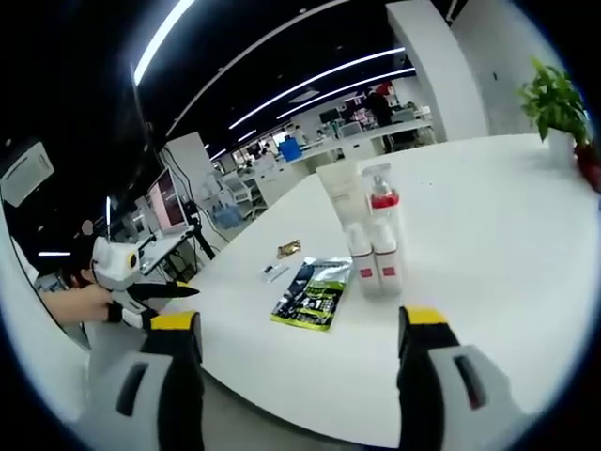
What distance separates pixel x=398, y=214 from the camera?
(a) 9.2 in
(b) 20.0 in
(a) 9.2 in
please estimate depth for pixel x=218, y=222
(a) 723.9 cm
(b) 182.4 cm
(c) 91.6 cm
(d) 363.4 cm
(d) 363.4 cm
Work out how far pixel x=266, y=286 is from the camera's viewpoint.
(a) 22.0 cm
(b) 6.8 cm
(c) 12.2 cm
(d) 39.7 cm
(d) 39.7 cm
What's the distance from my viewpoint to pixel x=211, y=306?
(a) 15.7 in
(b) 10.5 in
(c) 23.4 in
(a) 15.7 in
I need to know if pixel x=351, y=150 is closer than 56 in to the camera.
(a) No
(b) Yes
(a) No
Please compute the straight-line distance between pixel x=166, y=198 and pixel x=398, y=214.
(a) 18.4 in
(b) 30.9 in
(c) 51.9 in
(b) 30.9 in
